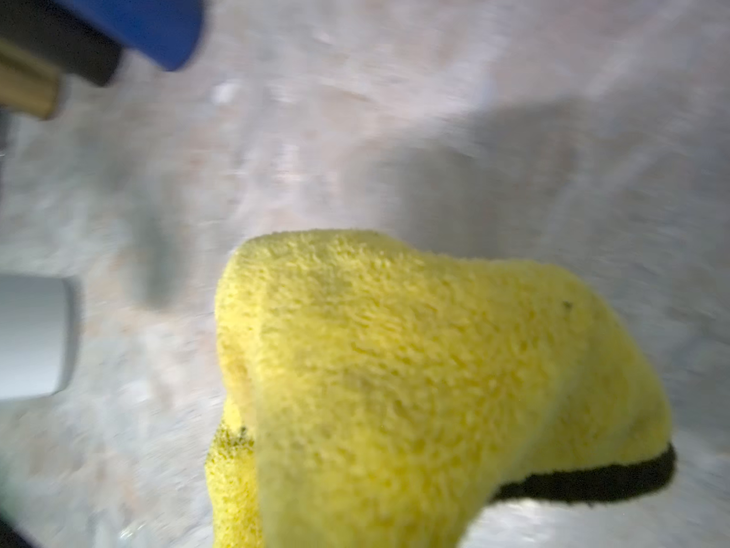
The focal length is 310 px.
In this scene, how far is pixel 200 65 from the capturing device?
0.233 meters

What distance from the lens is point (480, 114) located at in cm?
15.8

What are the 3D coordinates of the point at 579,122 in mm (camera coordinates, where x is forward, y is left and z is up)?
(143, -95, 63)

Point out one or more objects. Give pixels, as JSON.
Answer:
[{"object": "towel", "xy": [420, 380]}]

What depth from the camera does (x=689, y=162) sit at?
0.129 meters

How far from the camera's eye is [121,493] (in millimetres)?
248

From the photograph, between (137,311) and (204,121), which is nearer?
(204,121)

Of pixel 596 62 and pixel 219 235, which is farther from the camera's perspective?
pixel 219 235

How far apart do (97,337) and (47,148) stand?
0.221m

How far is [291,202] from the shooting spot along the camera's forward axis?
7.73 inches

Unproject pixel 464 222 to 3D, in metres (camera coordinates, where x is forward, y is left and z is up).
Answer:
(0.158, -0.049, 0.024)

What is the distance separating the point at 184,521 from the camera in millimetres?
220

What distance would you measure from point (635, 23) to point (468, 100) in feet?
0.223

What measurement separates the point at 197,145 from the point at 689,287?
0.292 m

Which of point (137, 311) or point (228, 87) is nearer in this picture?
point (228, 87)

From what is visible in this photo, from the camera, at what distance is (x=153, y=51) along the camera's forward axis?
223 mm

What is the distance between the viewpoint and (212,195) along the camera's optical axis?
0.222 meters

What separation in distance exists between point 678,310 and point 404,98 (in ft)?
0.494
